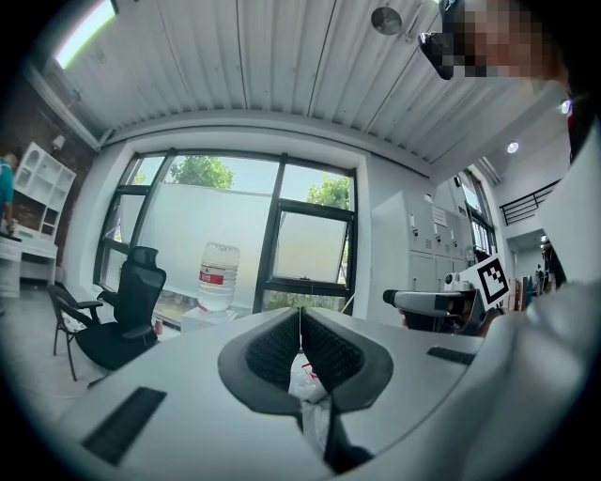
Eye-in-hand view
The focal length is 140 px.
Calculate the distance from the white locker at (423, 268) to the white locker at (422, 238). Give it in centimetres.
Roughly 23.0 cm.
